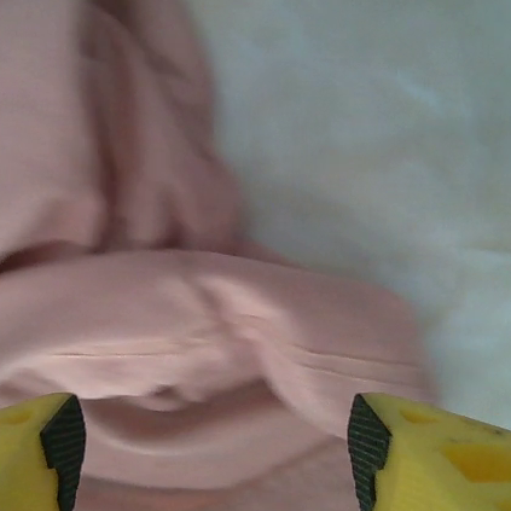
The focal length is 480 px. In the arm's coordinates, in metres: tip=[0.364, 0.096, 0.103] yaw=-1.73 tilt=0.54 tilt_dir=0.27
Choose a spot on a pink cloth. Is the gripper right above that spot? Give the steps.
Pink cloth: pixel (35, 231)
Going straight down, the gripper lands at: (266, 349)
Error right in the picture ≈ -0.085 m
Error up in the picture ≈ 0.041 m
Picture right, in the arm's axes = (cos(yaw), sin(yaw)) = (cos(-1.73), sin(-1.73)) = (-0.159, -0.987)
Picture up, in the arm's axes = (-sin(yaw), cos(yaw)) = (0.987, -0.159)
Move = error right · picture right + error up · picture up = -0.085 · (-0.159, -0.987) + 0.041 · (0.987, -0.159) = (0.054, 0.077) m
New position = tip + move = (0.364, 0.096) + (0.054, 0.077) = (0.418, 0.173) m
Length of the move = √(0.054² + 0.077²) = 0.094 m
Lined up (within 0.02 m)? 0.094 ≥ 0.02, so no
